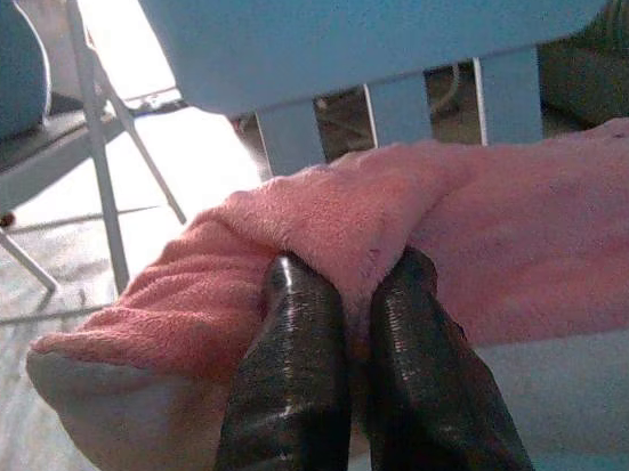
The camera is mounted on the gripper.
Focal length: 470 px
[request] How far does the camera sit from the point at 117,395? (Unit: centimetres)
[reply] I'd say 8.6cm.
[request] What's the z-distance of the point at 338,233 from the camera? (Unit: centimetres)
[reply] I'd say 8.3cm.
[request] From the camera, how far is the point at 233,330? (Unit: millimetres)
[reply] 92mm or so.
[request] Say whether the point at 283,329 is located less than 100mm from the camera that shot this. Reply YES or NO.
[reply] YES
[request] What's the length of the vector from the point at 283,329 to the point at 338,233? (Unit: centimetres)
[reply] Straight line: 2.3cm.
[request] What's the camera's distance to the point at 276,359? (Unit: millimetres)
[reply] Depth: 63mm.
